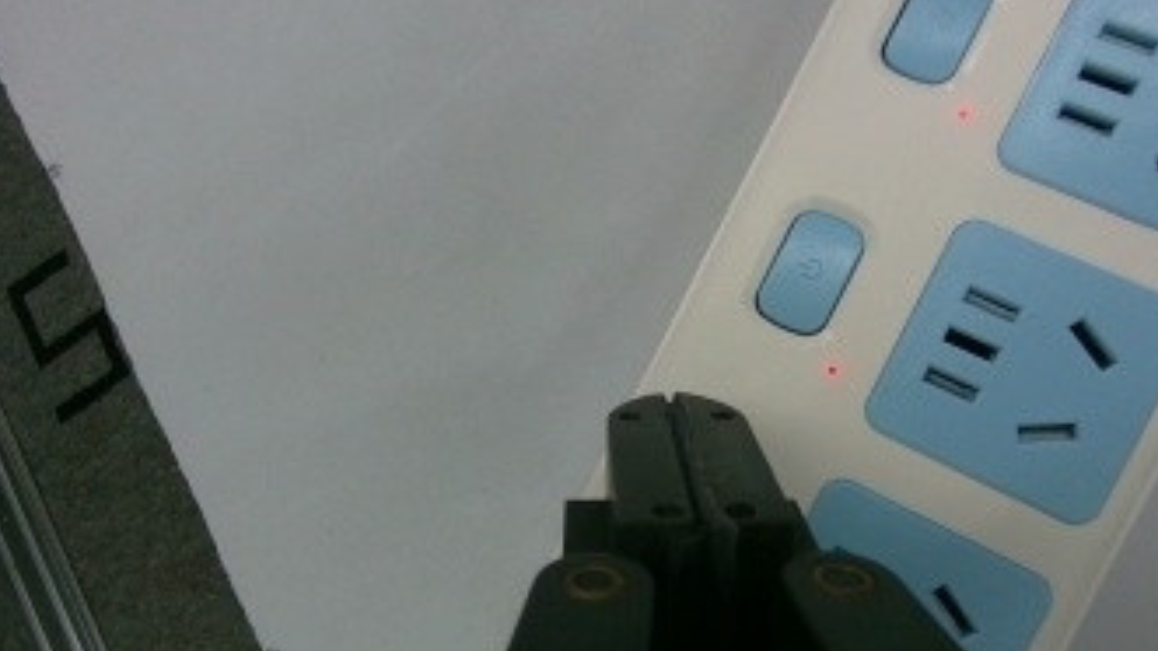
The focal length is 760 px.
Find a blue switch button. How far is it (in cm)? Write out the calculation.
Location: (816, 257)
Edges: (782, 327), (837, 218)
Size in the image = √((837 - 782)² + (327 - 218)²) = 122 px
Real size ≈ 1.8 cm
Distance = focal length × real size / size in the image = 760 × 1.8 / 122 = 11.2 cm
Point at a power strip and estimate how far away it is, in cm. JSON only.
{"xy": [1044, 152], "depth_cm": 10.8}
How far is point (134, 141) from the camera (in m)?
0.17
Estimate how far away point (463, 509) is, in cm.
15.3
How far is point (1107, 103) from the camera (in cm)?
10.7
